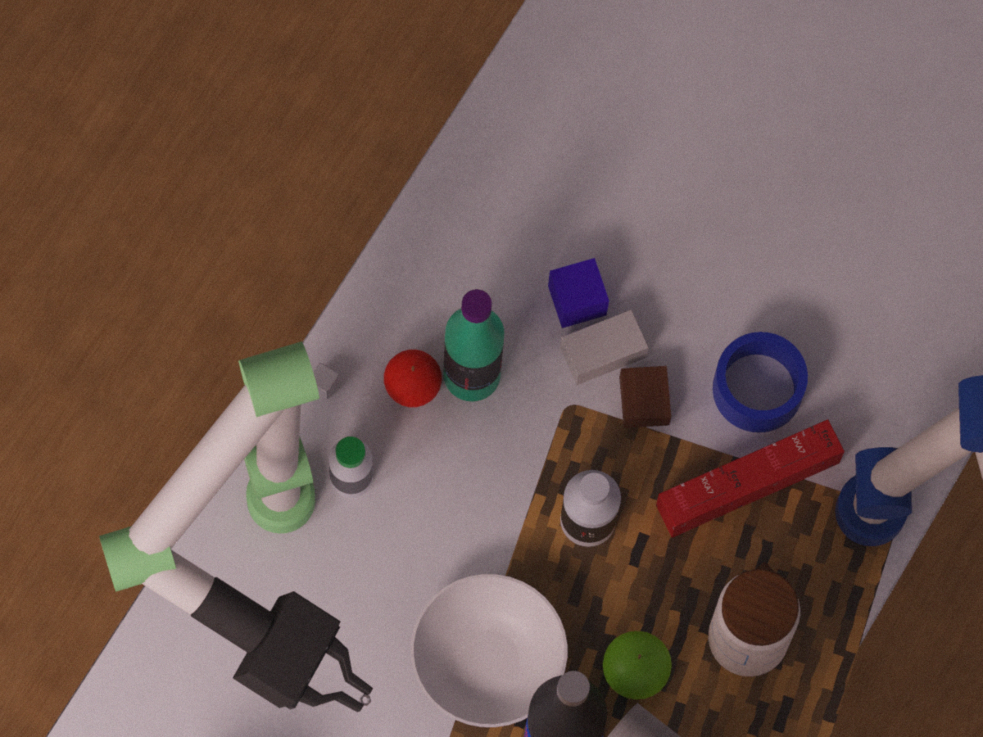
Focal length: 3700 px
Which sits closer to the camera, the surface at column 576, row 196 or the surface at column 970, row 465, in this frame? the surface at column 576, row 196
What's the distance from my viewpoint to the bottle at column 351, row 467 in centimetres? Round it. Spell it out. three hundred seventy-four centimetres
From the bottle at column 351, row 467, how far is the surface at column 429, row 675 in centimetres? Round it. Spell it out. twenty-three centimetres
Quick one: the surface at column 196, row 504 or the surface at column 396, row 257, which is farther out from the camera? the surface at column 396, row 257
Measure the straight-line distance from the surface at column 396, row 257 to the surface at column 743, row 412. (in centimetres) Round it. Spell it out. forty-one centimetres
distance from camera to the surface at column 745, row 474 in centimetres? Round it. Spell it out. three hundred seventy-nine centimetres
distance from the surface at column 745, row 474 to the surface at column 970, row 465 in centimetres? Round it. Spell it out. ninety-nine centimetres
